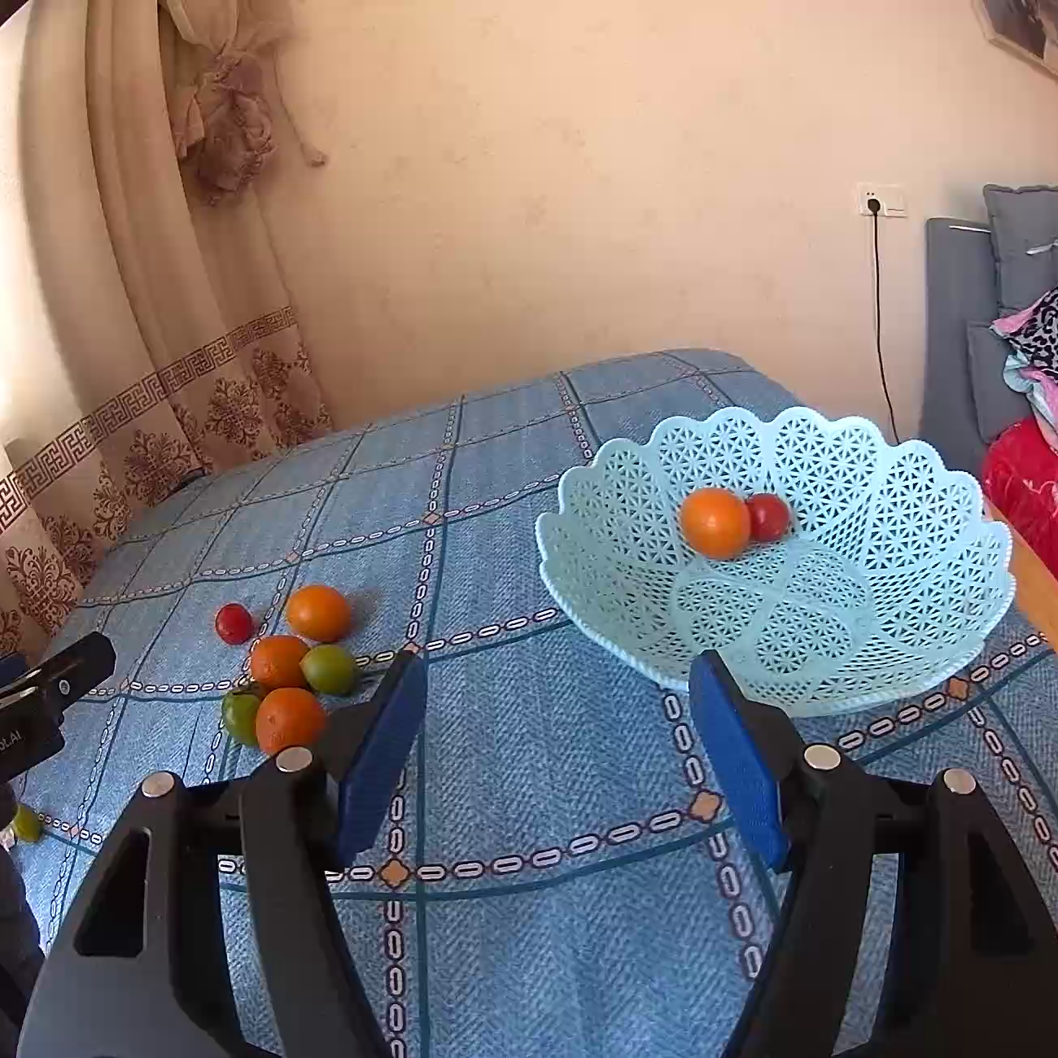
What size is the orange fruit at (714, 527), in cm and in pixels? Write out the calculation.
True size ≈ 3.6 cm
Endpoints: (714, 487), (714, 558)
Size in pixels = 558 - 487 = 71 px
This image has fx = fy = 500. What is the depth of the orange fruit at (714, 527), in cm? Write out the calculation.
Distance from the camera = focal length × true size / size in pixels = 500 × 3.6 / 71 = 25.4 cm
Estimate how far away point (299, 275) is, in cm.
99.0
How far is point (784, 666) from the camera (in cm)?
19.4
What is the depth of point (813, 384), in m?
1.194
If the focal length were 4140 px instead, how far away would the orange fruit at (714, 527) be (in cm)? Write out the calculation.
Distance from the camera = focal length × true size / size in pixels = 4140 × 3.6 / 71 = 209.9 cm
